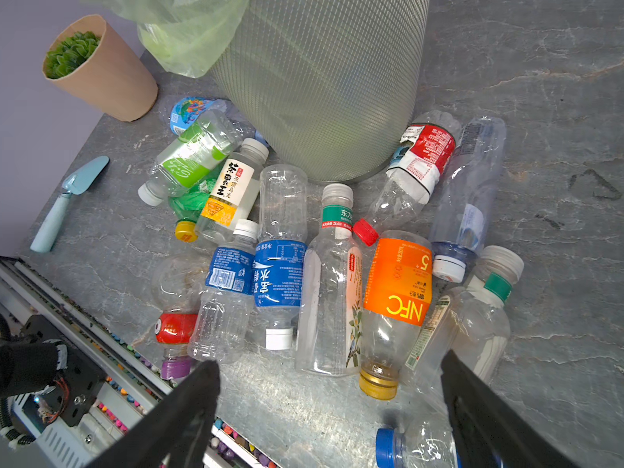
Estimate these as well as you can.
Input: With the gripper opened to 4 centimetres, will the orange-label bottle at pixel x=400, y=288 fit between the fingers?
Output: No.
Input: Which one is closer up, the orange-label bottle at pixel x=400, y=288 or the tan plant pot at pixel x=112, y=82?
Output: orange-label bottle
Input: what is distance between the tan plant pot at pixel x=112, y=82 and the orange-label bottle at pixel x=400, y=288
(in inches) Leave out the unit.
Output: 22.8
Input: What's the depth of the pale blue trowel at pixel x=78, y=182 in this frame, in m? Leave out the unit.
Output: 0.493
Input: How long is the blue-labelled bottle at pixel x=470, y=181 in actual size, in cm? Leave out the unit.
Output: 18.3
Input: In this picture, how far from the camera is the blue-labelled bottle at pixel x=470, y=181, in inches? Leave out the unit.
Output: 11.3
